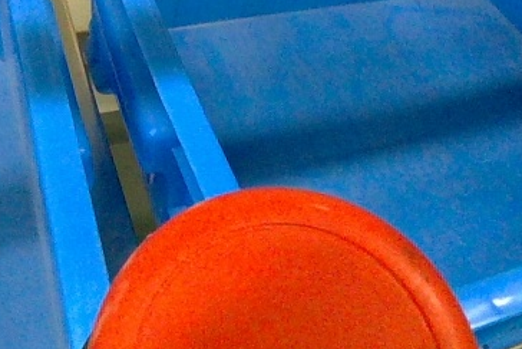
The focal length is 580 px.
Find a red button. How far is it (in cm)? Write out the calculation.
Position in the image: (284, 332)
Edges: (98, 320), (468, 320)
Span in pixels = 468 - 98 = 370 px
True span ≈ 4.3 cm
Depth = focal length × true span / span in pixels = 580 × 4.3 / 370 = 6.7 cm
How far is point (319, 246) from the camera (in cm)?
6.7
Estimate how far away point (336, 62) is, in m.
0.498
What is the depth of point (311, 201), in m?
0.069
